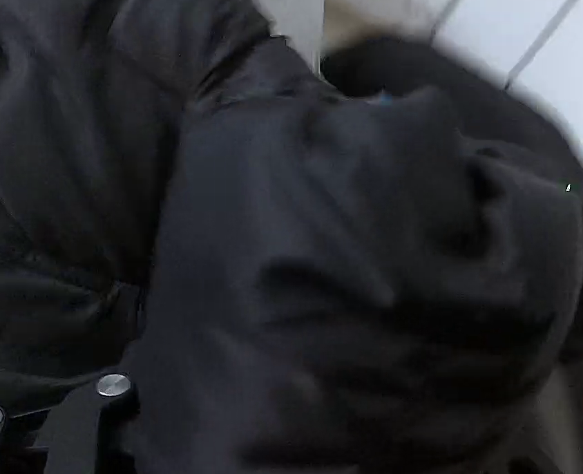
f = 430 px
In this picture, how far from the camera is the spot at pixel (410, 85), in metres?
Roughly 0.463 metres.
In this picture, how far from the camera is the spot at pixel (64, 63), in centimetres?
Roughly 13.3 centimetres.
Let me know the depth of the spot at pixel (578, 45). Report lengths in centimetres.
Roughly 99.8 centimetres.
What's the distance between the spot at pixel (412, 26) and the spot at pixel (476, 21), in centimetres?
Roughly 37.6 centimetres.
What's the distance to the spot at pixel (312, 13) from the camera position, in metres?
Roughly 0.616 metres.
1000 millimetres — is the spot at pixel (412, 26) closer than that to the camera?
No.
